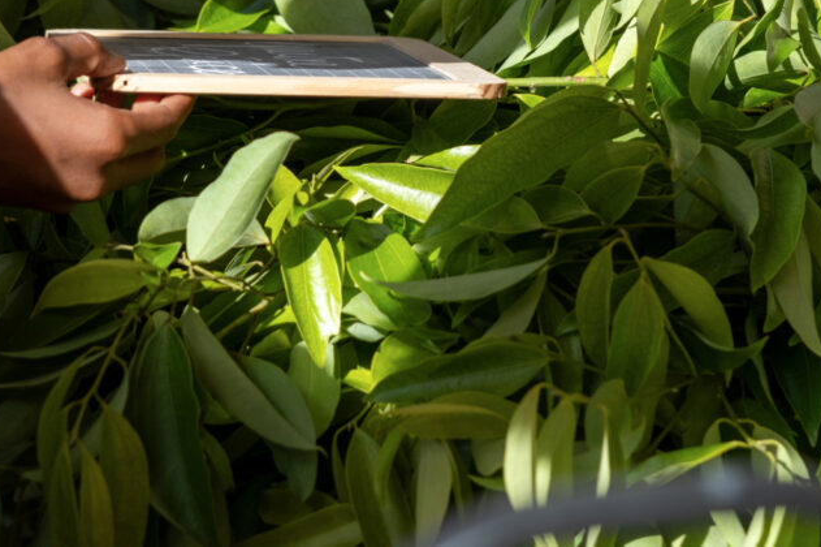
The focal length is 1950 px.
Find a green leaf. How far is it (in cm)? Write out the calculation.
Location: (172, 434)
Endpoints: (154, 330), (194, 538)
Apparent span = √((194 − 154)² + (538 − 330)²) = 212 px
Actual span ≈ 8.3 cm
Depth = focal length × actual span / apparent span = 1950 × 8.3 / 212 = 76.3 cm
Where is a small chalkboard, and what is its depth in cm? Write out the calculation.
Location: (293, 65)
Endpoints: (48, 34), (504, 82)
Apparent span = √((504 − 48)² + (82 − 34)²) = 459 px
Actual span ≈ 19.2 cm
Depth = focal length × actual span / apparent span = 1950 × 19.2 / 459 = 81.6 cm
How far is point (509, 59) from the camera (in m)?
0.88
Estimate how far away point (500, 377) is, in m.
0.74
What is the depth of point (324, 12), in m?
0.96
